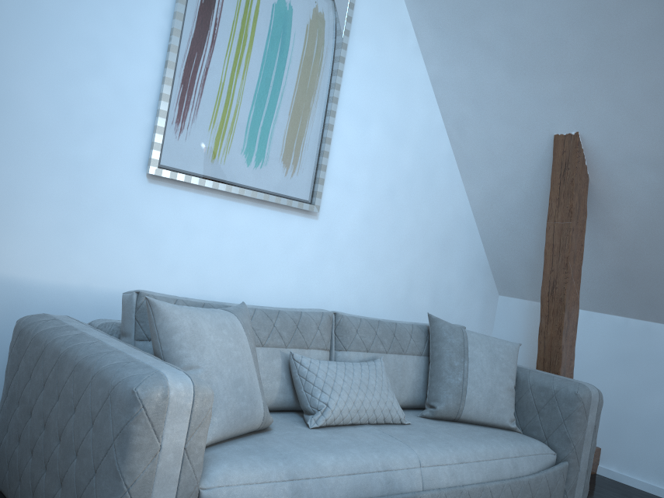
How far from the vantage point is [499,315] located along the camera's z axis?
4.75 metres

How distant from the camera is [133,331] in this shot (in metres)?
2.44

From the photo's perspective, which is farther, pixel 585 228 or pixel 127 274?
pixel 585 228

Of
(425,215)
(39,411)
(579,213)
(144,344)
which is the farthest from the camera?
(425,215)

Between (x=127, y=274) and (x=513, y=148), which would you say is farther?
(x=513, y=148)

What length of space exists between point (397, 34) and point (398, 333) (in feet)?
5.76

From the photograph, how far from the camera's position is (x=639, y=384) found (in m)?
3.94

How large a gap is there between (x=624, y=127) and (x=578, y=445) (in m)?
1.57

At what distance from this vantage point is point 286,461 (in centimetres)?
220

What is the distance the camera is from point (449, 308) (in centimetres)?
445

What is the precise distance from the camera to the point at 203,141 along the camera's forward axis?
319 cm

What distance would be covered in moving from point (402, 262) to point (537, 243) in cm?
86

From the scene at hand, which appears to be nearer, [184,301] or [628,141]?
[184,301]

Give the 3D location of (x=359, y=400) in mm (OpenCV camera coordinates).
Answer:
(113, 610, 2759)

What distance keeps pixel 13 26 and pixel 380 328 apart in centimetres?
196

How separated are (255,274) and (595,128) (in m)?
1.89

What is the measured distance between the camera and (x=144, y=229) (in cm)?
308

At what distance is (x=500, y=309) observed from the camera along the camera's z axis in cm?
475

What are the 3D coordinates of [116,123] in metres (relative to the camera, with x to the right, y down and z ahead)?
(-0.91, -0.53, 2.96)

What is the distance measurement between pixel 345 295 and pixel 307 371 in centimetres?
118

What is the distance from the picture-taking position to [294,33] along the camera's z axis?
3.45 metres

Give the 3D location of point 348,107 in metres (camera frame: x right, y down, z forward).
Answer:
(0.09, -0.77, 3.76)

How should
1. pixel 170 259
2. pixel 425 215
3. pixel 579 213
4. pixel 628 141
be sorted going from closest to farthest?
pixel 170 259, pixel 628 141, pixel 579 213, pixel 425 215
